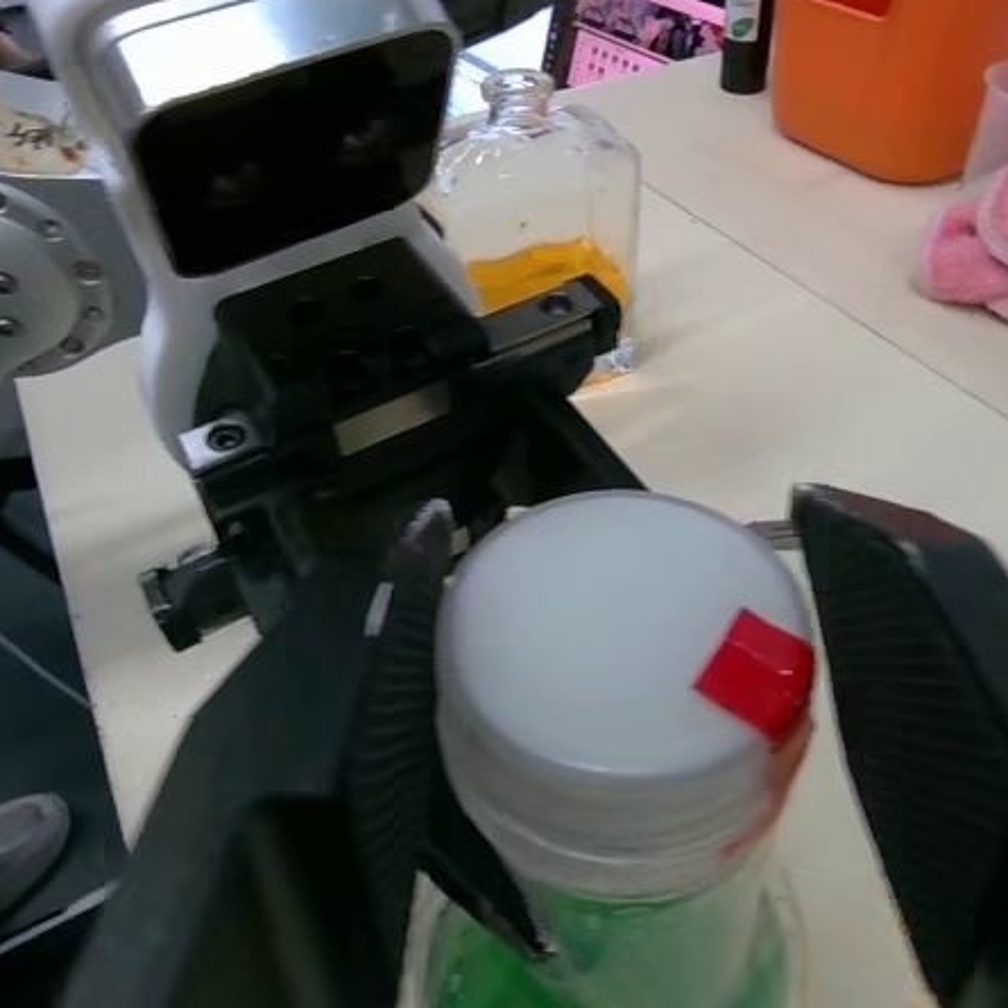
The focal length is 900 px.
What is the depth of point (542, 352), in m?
0.139
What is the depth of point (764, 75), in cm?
68.4
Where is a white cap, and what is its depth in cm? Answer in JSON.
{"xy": [612, 782], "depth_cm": 7.2}
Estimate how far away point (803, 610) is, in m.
0.083
